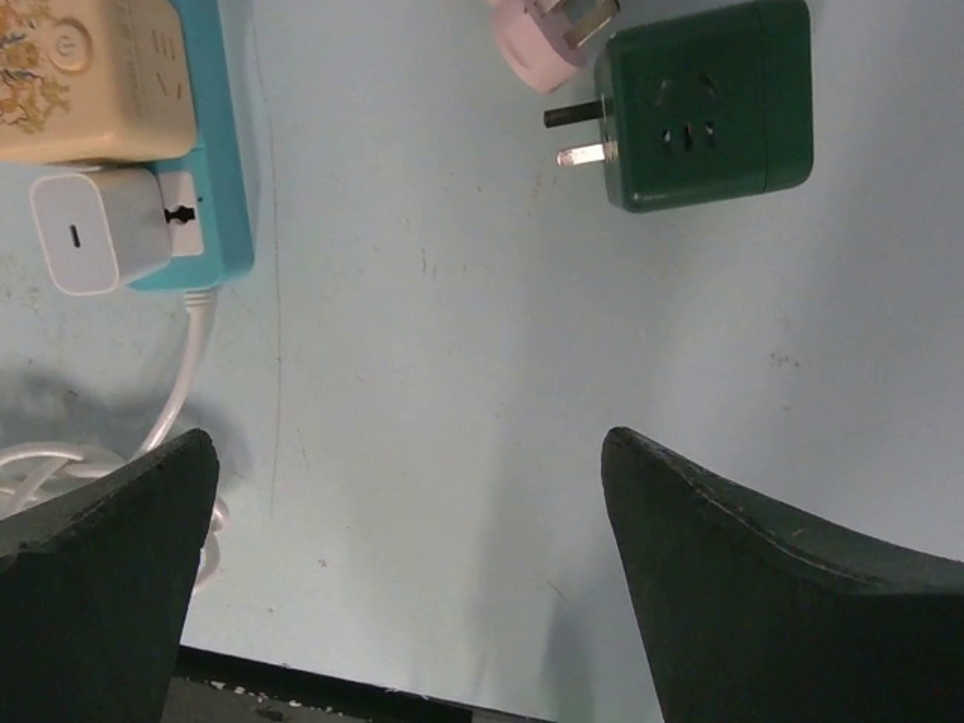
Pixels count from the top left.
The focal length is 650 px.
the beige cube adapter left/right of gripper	left
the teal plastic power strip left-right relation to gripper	left
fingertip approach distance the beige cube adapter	11cm
